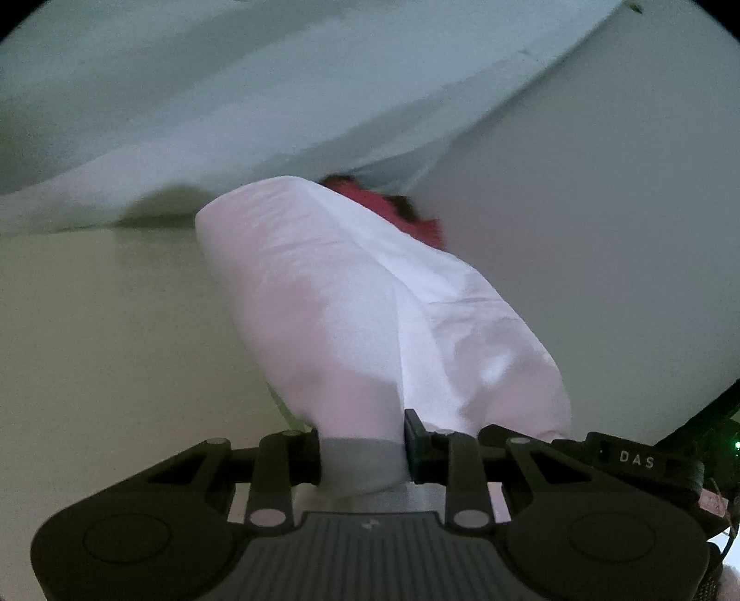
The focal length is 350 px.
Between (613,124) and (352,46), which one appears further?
(613,124)

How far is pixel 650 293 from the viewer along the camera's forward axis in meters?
0.418

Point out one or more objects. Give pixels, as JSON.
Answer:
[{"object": "white garment", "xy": [370, 315]}, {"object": "red scrap", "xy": [370, 199]}]

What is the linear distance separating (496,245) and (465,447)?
0.559 meters

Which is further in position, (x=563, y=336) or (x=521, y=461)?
(x=563, y=336)

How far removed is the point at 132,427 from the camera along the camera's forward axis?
19.7 cm

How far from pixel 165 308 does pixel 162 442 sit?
131 millimetres

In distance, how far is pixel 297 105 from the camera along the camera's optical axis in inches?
13.51

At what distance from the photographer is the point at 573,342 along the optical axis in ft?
1.691

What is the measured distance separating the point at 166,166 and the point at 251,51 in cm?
16.1

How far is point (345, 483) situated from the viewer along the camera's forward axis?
0.369 feet

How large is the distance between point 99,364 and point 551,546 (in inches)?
11.31

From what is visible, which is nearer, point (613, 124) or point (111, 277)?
point (111, 277)

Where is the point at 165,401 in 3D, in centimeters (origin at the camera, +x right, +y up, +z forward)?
(-15.7, -5.5, 22.8)

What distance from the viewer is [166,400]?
9.03 inches

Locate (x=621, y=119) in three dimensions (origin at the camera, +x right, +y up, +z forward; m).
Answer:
(0.427, 0.356, 0.381)

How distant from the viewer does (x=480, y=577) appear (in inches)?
1.66

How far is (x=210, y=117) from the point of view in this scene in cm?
29.5
